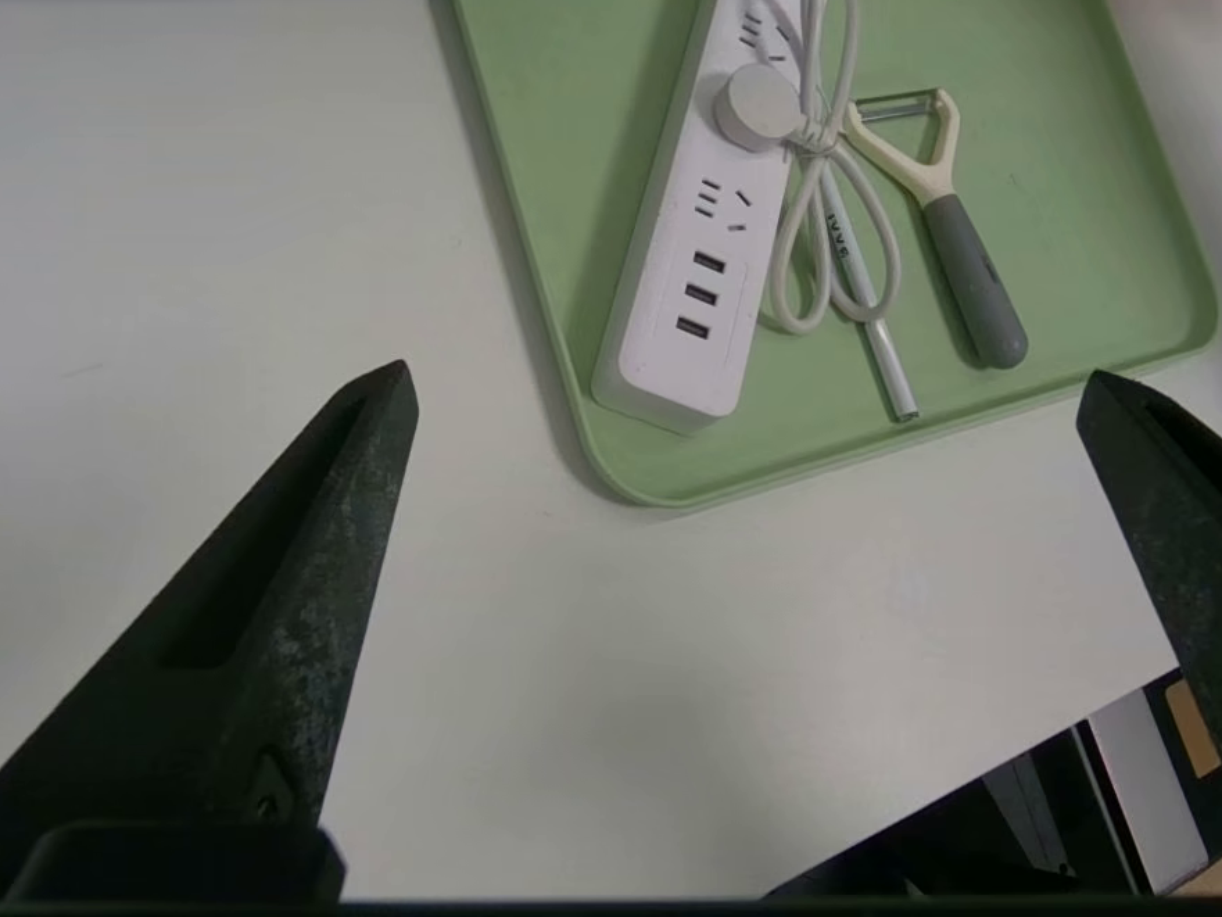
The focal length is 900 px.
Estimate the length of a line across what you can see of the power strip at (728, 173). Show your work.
Physical size ≈ 5.2 cm
Edge pixels: (656, 154), (784, 188)
Size in pixels = √((784 − 656)² + (188 − 154)²) = 132 px
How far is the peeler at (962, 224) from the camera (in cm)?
43.8
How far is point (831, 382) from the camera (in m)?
0.382
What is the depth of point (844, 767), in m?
0.345
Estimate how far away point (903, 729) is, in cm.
35.9
